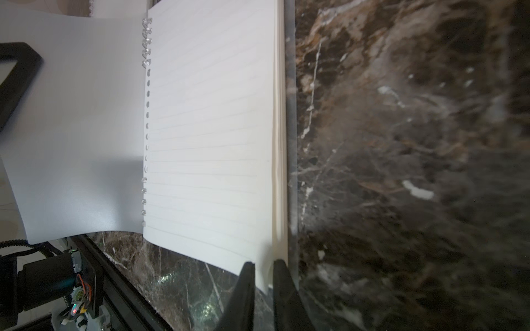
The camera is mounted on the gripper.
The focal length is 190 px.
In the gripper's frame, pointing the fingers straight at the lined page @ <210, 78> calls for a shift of 38 mm left and 80 mm up.
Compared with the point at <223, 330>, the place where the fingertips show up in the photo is higher.
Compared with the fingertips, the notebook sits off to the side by 44 mm left.
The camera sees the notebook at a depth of 132 mm.
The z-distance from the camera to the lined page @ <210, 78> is 129 mm.
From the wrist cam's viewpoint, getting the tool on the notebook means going up.
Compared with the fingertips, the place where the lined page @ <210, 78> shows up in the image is higher.
